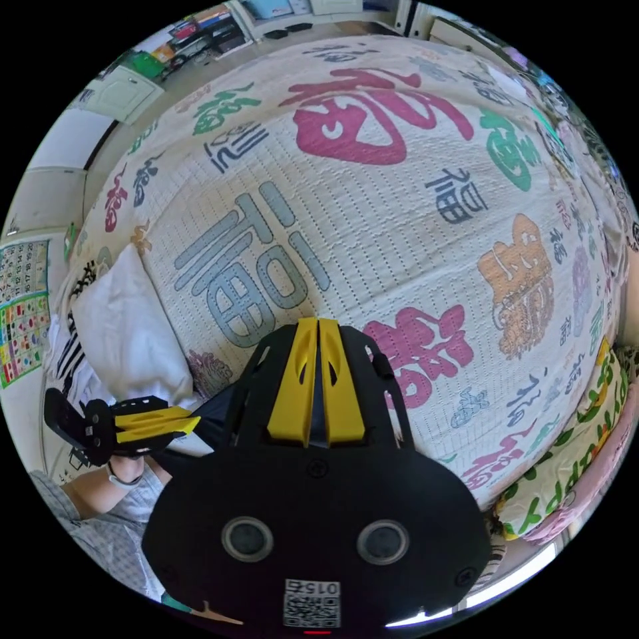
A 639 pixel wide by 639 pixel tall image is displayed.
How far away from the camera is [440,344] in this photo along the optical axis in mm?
138

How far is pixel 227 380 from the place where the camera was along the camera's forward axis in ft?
0.588

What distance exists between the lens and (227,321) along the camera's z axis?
6.33 inches

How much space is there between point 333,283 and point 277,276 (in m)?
0.045

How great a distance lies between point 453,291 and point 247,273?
0.559 ft

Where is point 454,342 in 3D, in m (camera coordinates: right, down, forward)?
(0.119, 0.016, 0.136)

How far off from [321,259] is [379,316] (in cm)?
6.2

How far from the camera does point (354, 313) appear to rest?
0.469 ft

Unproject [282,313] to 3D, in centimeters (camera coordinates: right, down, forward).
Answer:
(-2.9, -0.9, 15.3)

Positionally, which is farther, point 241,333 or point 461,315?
point 241,333

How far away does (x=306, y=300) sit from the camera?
147mm

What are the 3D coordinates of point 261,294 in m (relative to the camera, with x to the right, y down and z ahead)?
(-0.046, -0.025, 0.150)

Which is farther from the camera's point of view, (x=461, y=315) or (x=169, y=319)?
(x=169, y=319)

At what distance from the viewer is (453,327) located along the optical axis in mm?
133

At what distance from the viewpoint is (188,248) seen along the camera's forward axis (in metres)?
0.142

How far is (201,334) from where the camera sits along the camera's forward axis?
16.9 centimetres

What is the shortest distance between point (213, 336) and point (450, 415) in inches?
10.14

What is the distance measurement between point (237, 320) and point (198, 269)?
0.061 m

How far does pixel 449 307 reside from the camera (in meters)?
0.129

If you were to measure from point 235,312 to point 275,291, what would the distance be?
0.043m
